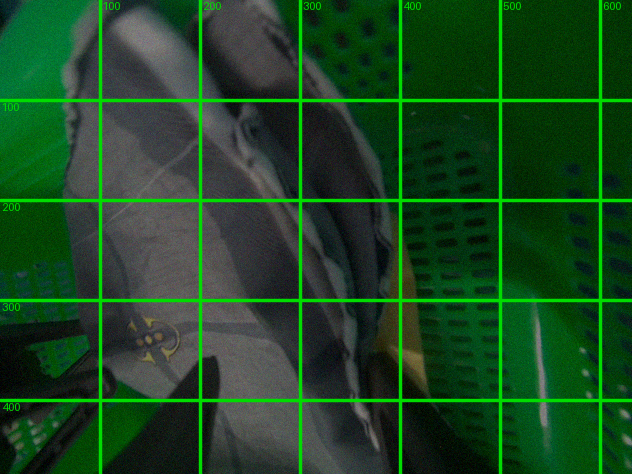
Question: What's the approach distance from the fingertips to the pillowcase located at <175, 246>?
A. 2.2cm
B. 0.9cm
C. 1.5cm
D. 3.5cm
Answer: D. 3.5cm

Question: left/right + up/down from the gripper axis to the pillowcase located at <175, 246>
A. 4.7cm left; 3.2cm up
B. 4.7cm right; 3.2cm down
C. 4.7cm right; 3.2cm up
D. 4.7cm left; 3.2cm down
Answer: A. 4.7cm left; 3.2cm up

